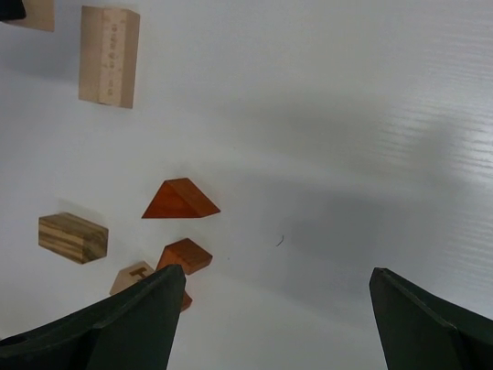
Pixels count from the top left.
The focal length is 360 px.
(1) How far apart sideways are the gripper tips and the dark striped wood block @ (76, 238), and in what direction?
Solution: Left by 182 millimetres.
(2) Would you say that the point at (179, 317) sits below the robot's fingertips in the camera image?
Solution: Yes.
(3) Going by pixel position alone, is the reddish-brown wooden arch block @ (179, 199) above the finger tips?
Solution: Yes.
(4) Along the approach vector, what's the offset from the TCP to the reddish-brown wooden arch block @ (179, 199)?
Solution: ~111 millimetres.
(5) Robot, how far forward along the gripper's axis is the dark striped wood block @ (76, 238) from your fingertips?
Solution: ~123 millimetres.
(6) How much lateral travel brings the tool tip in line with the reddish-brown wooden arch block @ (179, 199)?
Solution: Left by 72 millimetres.
